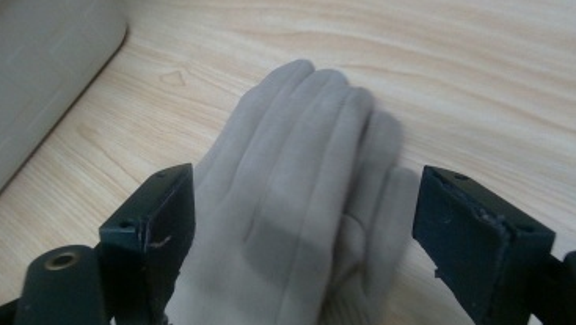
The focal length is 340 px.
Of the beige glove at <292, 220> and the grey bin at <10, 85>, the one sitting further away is the grey bin.
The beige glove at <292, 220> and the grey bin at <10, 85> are 17.4 cm apart.
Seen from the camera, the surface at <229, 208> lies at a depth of 16.6 cm.
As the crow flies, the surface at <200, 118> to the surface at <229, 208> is 6.3 cm.
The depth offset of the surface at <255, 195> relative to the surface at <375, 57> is -3.0 cm.
